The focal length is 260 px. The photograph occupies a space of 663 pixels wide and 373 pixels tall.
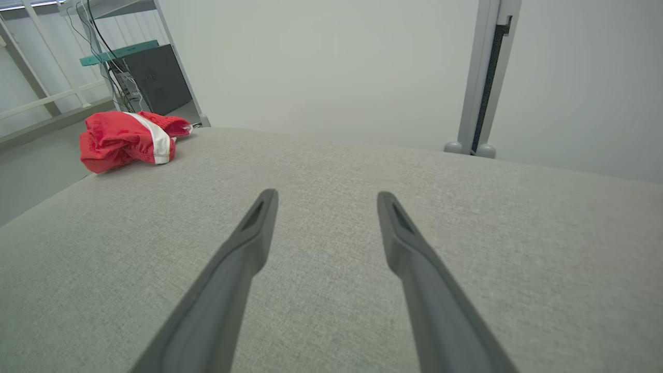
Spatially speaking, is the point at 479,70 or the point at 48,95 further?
the point at 48,95

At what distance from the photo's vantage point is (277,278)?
0.664ft

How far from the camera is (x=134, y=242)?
264 mm

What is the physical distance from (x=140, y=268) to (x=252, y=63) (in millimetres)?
703

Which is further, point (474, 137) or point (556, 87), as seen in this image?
point (474, 137)

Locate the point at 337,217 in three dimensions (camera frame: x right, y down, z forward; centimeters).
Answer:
(0.8, 3.4, 25.0)

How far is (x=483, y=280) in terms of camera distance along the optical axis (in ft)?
0.587

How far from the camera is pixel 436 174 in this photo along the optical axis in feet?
0.979

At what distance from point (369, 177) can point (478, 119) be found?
403 millimetres

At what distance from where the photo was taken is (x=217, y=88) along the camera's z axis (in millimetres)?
915

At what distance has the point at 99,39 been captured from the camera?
1516 mm

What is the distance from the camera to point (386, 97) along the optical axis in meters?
0.623

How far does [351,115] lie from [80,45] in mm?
2864

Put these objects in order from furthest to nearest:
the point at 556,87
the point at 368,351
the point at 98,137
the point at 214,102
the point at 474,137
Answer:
the point at 214,102 → the point at 474,137 → the point at 556,87 → the point at 98,137 → the point at 368,351

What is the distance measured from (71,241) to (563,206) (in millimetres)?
533

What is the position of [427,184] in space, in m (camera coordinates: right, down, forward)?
(0.110, 0.001, 0.284)

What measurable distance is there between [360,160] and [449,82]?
34.3cm

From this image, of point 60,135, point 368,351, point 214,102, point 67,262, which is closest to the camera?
point 368,351

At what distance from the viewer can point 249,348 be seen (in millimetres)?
164

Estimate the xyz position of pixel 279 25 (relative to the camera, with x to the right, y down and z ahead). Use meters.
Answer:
(-0.132, -0.416, 0.658)

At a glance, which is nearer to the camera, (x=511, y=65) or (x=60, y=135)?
(x=511, y=65)

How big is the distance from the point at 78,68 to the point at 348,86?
112.74 inches

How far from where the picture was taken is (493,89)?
1.664 feet
